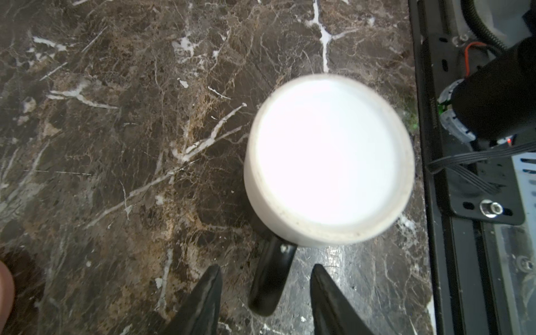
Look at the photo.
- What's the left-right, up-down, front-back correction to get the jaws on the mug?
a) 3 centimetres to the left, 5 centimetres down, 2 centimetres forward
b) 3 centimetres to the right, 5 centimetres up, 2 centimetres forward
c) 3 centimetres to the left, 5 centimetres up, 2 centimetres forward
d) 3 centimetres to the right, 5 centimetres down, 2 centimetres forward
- b
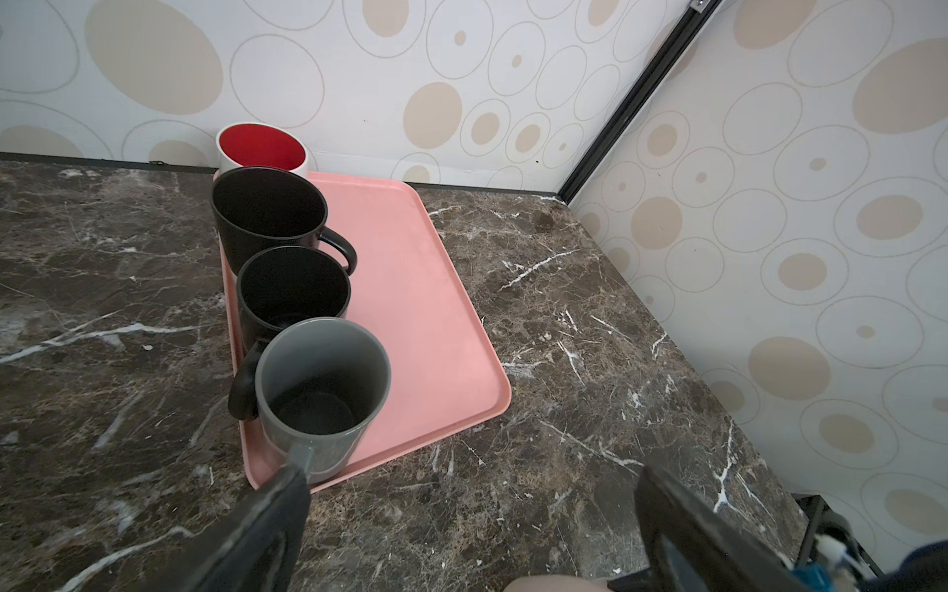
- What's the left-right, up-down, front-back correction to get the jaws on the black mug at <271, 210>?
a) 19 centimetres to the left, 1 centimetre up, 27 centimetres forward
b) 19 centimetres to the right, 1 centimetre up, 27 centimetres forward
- a
